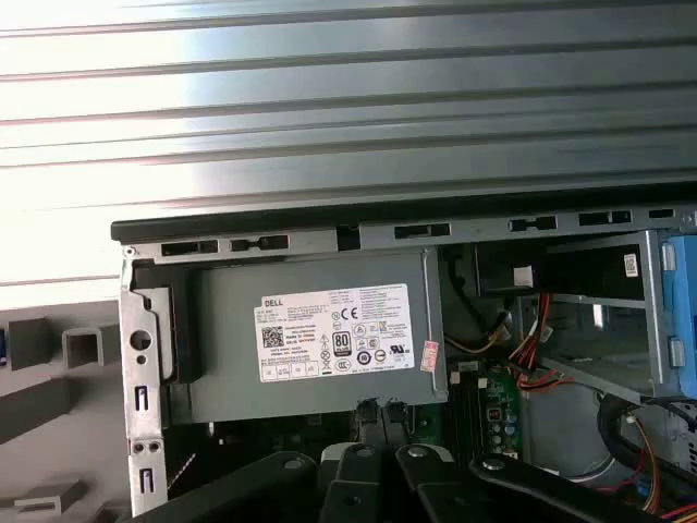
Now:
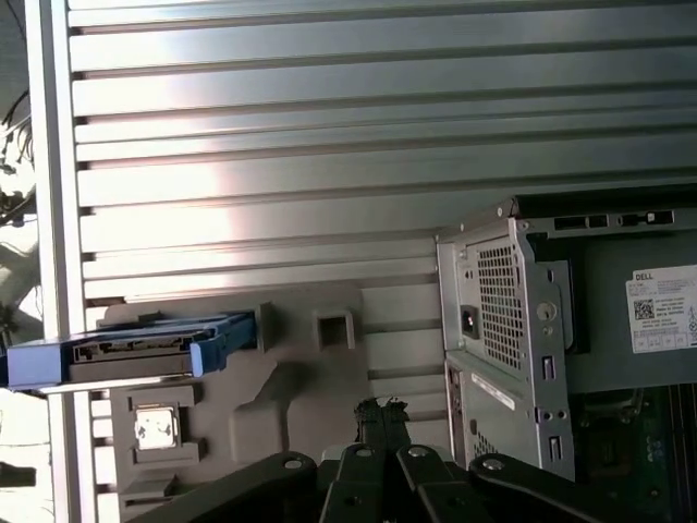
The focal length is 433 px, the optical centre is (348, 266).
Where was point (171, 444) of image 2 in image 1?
out of view
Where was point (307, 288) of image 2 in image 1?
[83, 303]
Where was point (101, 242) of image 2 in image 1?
out of view
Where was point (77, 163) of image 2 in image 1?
out of view
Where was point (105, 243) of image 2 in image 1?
out of view
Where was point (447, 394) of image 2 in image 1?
hidden
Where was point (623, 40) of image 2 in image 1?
[414, 51]
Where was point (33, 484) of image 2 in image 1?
out of view
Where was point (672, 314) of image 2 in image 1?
[303, 342]
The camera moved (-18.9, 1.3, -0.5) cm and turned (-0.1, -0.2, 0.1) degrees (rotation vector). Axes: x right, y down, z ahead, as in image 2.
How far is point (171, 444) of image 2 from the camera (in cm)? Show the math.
In image 1: out of view, so can't triangulate
Depth by eye ≈ 34.7 cm
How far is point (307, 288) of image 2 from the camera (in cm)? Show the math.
In image 1: (83, 303)
Lens distortion: small
With the camera's turn undone = (83, 303) rotated by (0.1, 0.2, -0.1) degrees = (85, 303)
Parallax in x = 85 − 307 = -222 px
Pixels from centre = 85 − 348 = -263 px
Depth = (focal length × move right − pixels from centre × move ahead) ÷ parallax = (433 × (-18.9) − (-263) × (-0.5)) ÷ (-222) = (-8183.7 − 131.5) ÷ (-222) = -8315.2 ÷ (-222) = 37.5 cm
